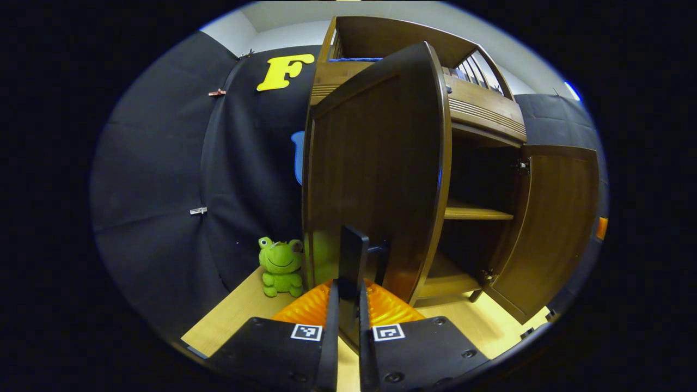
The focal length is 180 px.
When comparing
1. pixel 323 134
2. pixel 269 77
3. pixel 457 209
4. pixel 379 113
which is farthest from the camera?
pixel 269 77

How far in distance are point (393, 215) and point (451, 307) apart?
58.9cm

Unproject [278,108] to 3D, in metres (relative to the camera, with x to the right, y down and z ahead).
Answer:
(-0.336, -0.500, 0.697)

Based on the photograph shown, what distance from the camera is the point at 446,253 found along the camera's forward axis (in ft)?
2.150

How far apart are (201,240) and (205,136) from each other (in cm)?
61.2

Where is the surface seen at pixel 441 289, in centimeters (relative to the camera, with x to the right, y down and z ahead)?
(29.7, 32.5, 41.9)

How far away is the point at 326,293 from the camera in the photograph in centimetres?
10.7

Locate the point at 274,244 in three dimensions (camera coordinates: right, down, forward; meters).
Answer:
(-0.229, 0.164, 0.499)

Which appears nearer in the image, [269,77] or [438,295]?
[438,295]

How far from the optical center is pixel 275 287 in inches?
18.96

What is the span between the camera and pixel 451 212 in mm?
351

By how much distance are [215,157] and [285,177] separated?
41.7 centimetres

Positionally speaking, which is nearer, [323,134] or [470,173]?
[323,134]

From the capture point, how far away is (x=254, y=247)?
842mm

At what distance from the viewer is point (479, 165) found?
1.645ft

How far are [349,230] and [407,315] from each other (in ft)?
0.232

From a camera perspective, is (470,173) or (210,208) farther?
(210,208)

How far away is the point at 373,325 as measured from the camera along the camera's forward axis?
6.5 centimetres

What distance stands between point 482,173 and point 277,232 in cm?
96.2

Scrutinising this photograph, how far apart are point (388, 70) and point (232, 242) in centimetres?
105.1

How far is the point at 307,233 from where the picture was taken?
1.211ft

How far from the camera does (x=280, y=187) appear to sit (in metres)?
0.783

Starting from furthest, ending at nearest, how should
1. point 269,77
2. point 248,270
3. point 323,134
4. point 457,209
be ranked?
point 248,270 > point 269,77 > point 457,209 > point 323,134
